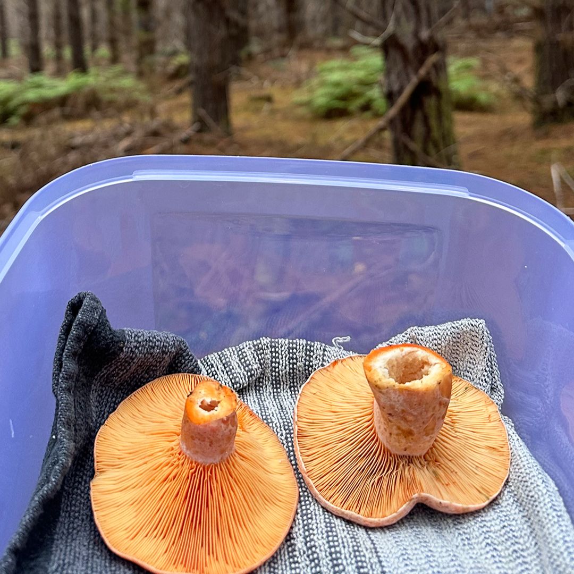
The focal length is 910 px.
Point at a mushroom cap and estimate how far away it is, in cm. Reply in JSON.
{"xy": [388, 474], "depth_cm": 37.6}
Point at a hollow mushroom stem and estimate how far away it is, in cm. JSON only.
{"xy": [408, 396], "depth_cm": 35.0}
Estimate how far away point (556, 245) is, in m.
0.40
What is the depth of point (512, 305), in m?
0.43
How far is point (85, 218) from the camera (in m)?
0.43
